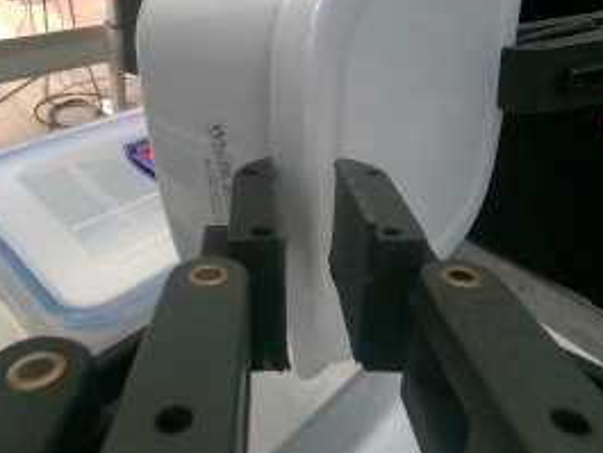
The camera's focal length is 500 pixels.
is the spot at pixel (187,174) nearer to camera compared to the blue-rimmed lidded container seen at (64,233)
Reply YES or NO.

YES

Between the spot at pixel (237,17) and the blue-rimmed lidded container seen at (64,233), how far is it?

11.9 cm

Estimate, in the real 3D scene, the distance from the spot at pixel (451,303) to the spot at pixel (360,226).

2.4 cm

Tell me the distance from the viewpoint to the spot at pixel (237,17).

12.7 cm

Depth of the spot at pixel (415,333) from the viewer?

8.1 cm

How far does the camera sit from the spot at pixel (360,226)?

9.2 cm

